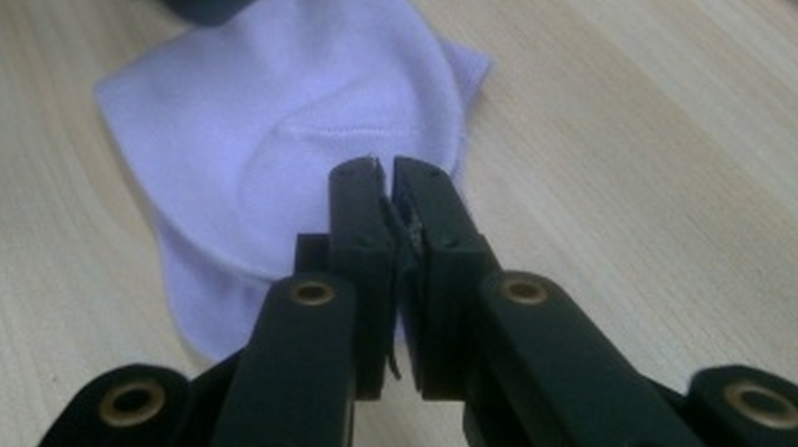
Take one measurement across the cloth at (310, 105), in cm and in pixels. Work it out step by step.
Actual size ~ 8.3 cm
Opposite edges: (156, 226), (422, 18)
Size in the image = sqrt((422 - 156)**2 + (226 - 18)**2) = 338 px
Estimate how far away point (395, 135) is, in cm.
10.6
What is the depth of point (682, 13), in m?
0.155
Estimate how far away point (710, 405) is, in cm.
5.0
